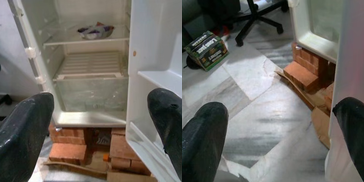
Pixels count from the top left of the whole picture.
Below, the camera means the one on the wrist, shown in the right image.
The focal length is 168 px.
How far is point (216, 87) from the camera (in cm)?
116.9
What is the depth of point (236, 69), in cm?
122.5
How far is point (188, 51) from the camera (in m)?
1.239
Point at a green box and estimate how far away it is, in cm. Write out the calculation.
Location: (207, 46)
Opposite edges: (197, 38), (217, 64)
Size in pixels = sqrt((217 - 197)**2 + (64 - 38)**2) = 33 px
Physical size ~ 24.5 cm
Depth = focal length * physical size / size in pixels = 168 * 24.5 / 33 = 124.7 cm
